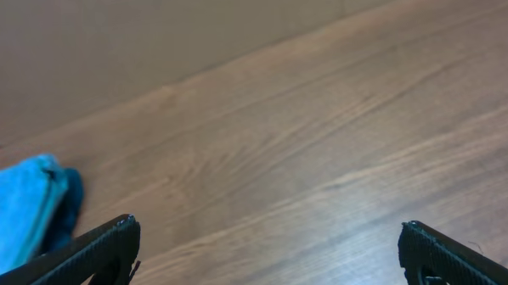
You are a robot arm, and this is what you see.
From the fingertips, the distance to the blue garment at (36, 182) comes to 419 mm.
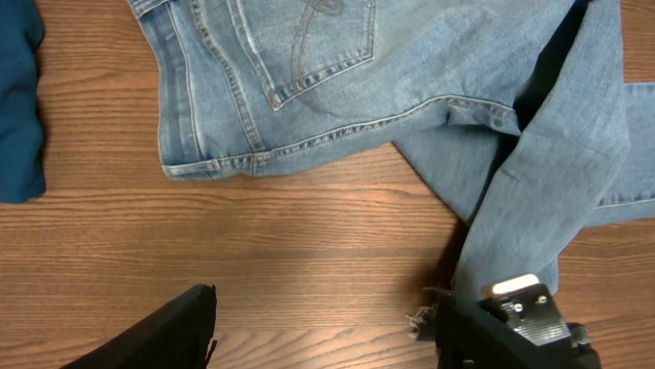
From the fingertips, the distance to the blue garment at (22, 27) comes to 409 mm.
